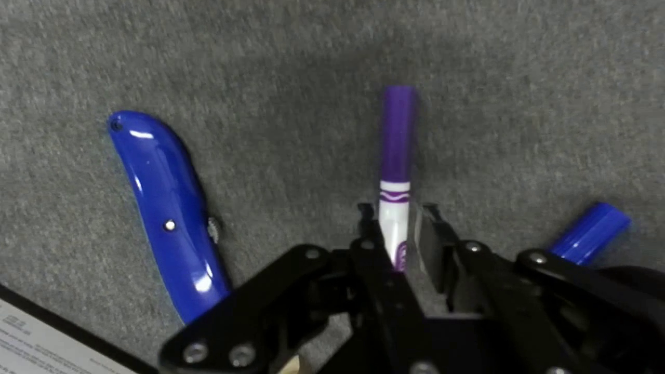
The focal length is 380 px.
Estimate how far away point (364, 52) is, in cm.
18.0
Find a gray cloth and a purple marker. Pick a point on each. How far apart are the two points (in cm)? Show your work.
Gray cloth: pixel (260, 73), depth ≈ 18.2 cm
Purple marker: pixel (400, 97), depth ≈ 17.5 cm
Difference across the image ≈ 6.7 cm
Depth difference = 18.2 - 17.5 = 0.7 cm
Distance = √(difference across the image² + depth difference²) = √(6.7² + 0.7²) = 6.7 cm
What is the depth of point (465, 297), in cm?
11.4
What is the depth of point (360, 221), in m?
0.15
